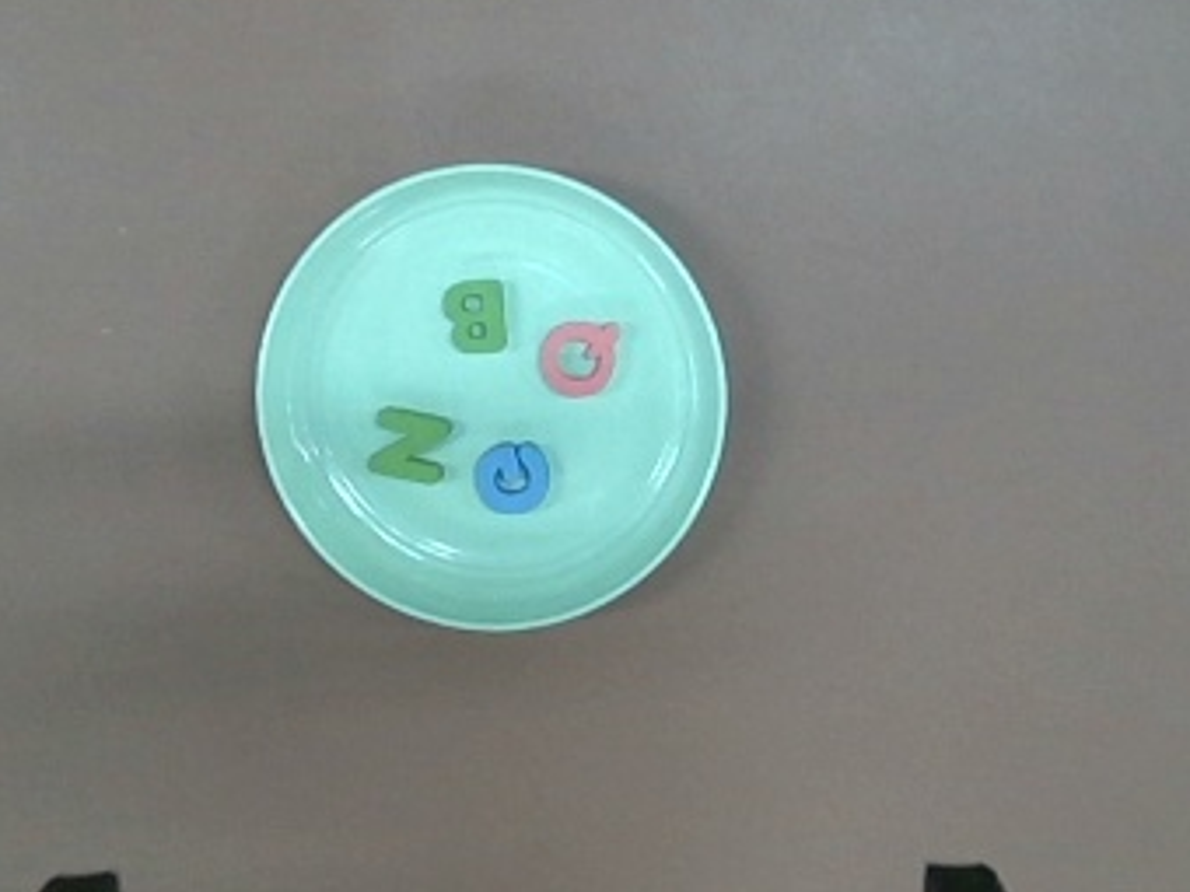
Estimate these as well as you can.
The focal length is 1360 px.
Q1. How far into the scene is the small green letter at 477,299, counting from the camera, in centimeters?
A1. 58.4

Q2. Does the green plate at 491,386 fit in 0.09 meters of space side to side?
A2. No

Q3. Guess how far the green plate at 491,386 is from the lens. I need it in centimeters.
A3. 58.9

